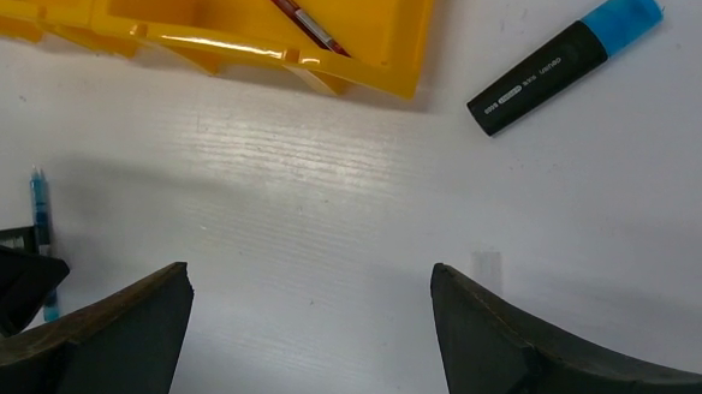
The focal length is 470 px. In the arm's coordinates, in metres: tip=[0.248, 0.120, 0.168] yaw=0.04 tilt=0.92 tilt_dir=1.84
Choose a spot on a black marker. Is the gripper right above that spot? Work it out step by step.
Black marker: at (599, 36)
Going straight down, the gripper lands at: (391, 247)
Error right in the image: about 0.115 m
Error up in the image: about 0.115 m
Image right, in the arm's axes = (cos(yaw), sin(yaw)) = (cos(0.04), sin(0.04)) = (0.999, 0.040)
Image up, in the arm's axes = (-sin(yaw), cos(yaw)) = (-0.040, 0.999)
Move = error right * image right + error up * image up = 0.115 * (0.999, 0.040) + 0.115 * (-0.040, 0.999) = (0.110, 0.119) m
Target = tip + move = (0.248, 0.120) + (0.110, 0.119) = (0.358, 0.239) m
Distance to move = sqrt(0.110^2 + 0.119^2) = 0.162 m
Lined up (within 0.02 m)? 0.162 >= 0.02, so no
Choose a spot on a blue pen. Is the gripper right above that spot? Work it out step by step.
Blue pen: at (37, 175)
Going straight down, the gripper lands at: (391, 247)
Error right in the image: about -0.277 m
Error up in the image: about 0.052 m
Image right, in the arm's axes = (cos(yaw), sin(yaw)) = (cos(0.04), sin(0.04)) = (0.999, 0.040)
Image up, in the arm's axes = (-sin(yaw), cos(yaw)) = (-0.040, 0.999)
Move = error right * image right + error up * image up = -0.277 * (0.999, 0.040) + 0.052 * (-0.040, 0.999) = (-0.279, 0.041) m
Target = tip + move = (0.248, 0.120) + (-0.279, 0.041) = (-0.031, 0.161) m
Distance to move = sqrt((-0.279)^2 + 0.041^2) = 0.282 m
Lined up (within 0.02 m)? 0.282 >= 0.02, so no
